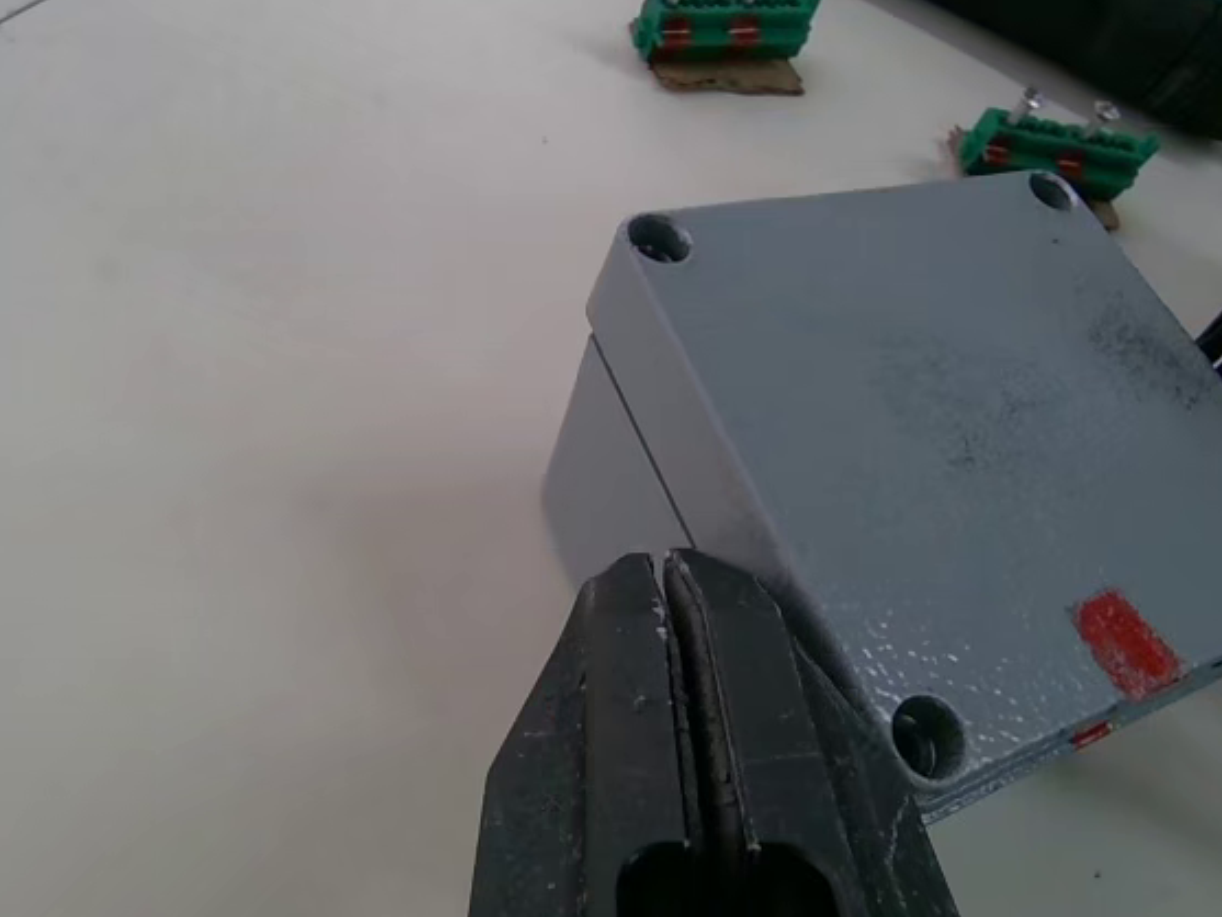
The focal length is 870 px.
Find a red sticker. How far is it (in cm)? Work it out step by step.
Position in the image: (1130, 639)
Edge pixels: (1090, 600), (1161, 689)
Size in pixels = sqrt((1161 - 1090)^2 + (689 - 600)^2) = 114 px
Actual size: about 1.2 cm
Depth = focal length * actual size / size in pixels = 870 * 1.2 / 114 = 9.2 cm
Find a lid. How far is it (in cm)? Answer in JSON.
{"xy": [907, 424], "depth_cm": 10.1}
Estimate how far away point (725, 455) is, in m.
0.094
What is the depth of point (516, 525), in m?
0.150
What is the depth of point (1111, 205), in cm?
24.5
